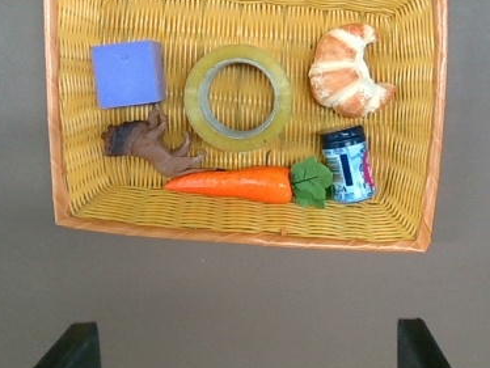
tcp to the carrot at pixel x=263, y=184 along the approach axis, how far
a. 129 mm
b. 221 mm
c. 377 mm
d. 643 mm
c
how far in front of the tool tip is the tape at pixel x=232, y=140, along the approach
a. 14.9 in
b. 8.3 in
a
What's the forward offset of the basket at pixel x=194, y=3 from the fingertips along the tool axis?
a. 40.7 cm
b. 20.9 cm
a
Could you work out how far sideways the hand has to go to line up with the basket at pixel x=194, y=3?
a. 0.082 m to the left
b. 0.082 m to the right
a
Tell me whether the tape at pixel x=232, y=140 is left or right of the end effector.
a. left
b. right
a
